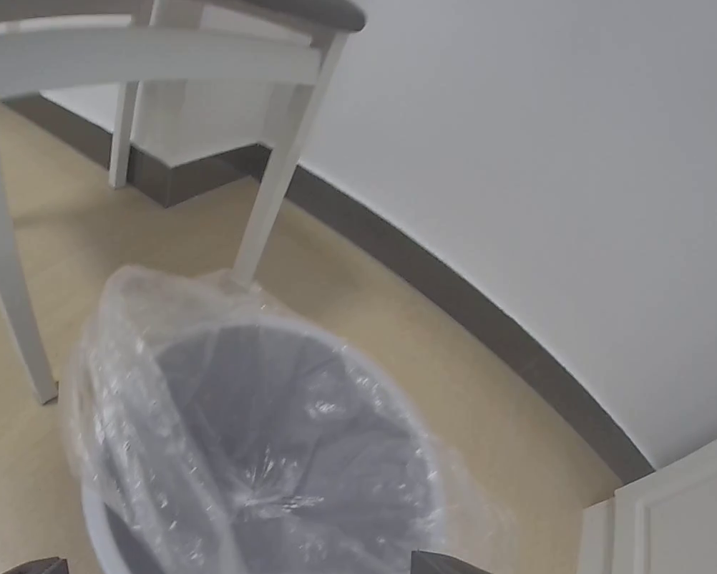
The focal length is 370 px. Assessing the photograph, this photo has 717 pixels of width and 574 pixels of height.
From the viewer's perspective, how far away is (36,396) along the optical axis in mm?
310

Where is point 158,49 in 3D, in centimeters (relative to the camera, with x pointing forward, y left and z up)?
(21.9, 12.2, 17.4)

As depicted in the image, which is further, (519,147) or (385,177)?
(385,177)

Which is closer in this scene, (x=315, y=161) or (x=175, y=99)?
(x=175, y=99)

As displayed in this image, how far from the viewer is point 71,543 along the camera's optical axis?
230 millimetres

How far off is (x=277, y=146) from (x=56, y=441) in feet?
1.443

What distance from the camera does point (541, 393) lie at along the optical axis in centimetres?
86.4

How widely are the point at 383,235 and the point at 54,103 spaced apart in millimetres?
823

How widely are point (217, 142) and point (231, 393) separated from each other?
1.988 ft

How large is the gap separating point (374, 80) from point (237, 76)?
50.4cm

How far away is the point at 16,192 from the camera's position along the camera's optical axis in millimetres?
522

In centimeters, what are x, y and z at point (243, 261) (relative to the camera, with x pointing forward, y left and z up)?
(54.5, 16.9, 4.2)

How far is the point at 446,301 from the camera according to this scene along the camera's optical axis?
86.9 cm

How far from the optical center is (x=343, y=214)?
87.2 cm

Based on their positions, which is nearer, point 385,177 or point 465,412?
point 465,412

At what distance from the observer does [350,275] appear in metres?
0.799

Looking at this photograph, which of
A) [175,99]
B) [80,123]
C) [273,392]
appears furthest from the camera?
[80,123]

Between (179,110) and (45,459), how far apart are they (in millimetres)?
583

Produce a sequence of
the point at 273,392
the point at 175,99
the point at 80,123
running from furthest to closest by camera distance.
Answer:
the point at 80,123
the point at 175,99
the point at 273,392

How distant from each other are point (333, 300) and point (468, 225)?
0.320 meters

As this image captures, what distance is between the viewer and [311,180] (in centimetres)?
86.1

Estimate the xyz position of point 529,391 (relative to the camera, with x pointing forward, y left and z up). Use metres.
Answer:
(0.855, -0.411, -0.223)

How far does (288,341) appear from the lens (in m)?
0.280
